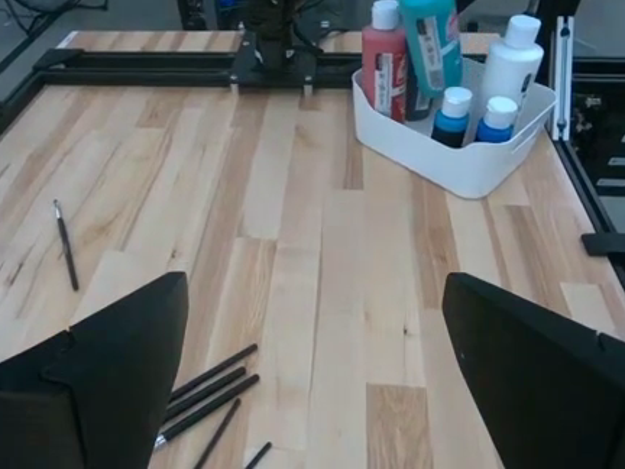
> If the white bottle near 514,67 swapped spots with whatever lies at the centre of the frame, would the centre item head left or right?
right
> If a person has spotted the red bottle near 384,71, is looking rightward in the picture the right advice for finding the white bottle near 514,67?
yes
